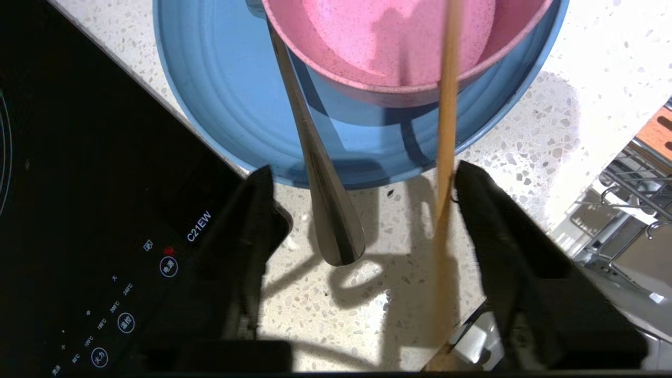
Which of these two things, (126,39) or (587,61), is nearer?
(587,61)

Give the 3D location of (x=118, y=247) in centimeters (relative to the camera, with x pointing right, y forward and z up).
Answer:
(-13.8, 21.7, -3.4)

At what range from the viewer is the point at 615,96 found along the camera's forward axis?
159mm

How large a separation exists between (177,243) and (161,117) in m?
0.079

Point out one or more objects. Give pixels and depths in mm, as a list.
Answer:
- black induction hob [78,209]: 224 mm
- silver fork [319,184]: 156 mm

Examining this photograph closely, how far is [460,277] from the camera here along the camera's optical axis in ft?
0.571

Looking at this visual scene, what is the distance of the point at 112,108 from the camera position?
0.222m

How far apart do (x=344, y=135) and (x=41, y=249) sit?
0.721 ft

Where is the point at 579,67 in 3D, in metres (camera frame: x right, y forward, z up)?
(0.118, 0.163, 0.061)

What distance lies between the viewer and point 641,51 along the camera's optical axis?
0.158 metres

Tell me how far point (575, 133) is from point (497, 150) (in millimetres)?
35

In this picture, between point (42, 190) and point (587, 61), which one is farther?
point (42, 190)

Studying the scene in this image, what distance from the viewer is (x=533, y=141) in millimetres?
167

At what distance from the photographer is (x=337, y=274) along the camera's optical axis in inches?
7.49

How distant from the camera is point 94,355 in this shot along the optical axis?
217mm

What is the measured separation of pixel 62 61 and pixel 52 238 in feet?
0.396

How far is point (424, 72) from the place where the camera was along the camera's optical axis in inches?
6.88
